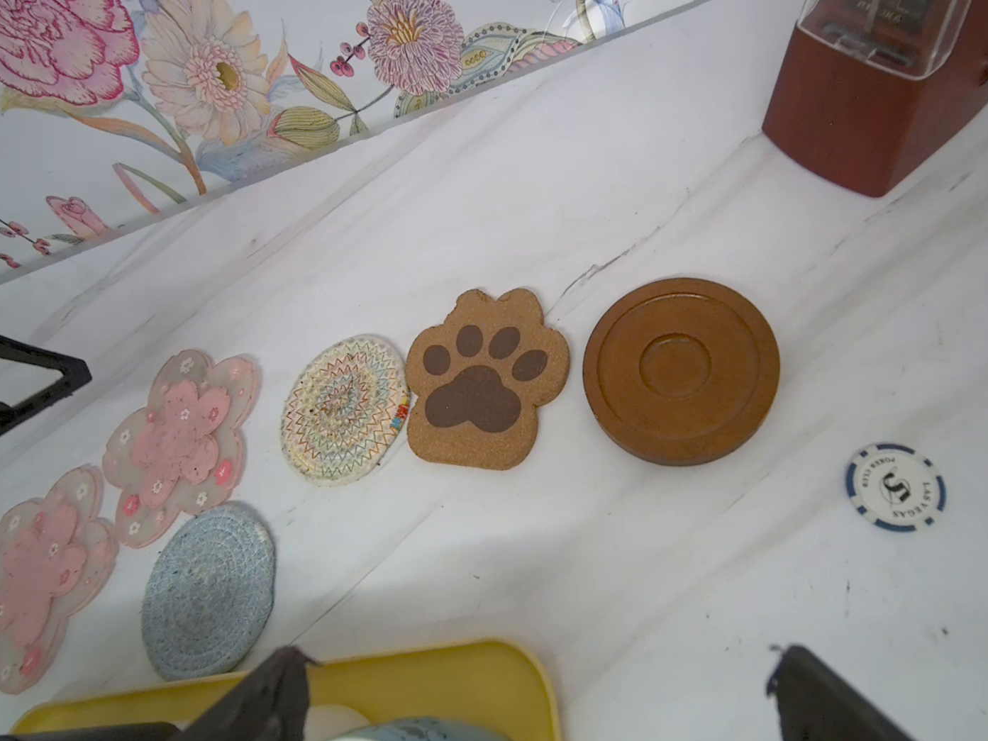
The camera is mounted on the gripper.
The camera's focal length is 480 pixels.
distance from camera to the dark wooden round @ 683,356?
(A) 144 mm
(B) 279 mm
(B)
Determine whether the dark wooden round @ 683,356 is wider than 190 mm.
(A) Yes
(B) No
(B)
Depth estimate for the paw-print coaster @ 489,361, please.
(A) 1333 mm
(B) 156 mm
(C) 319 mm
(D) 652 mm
(C)
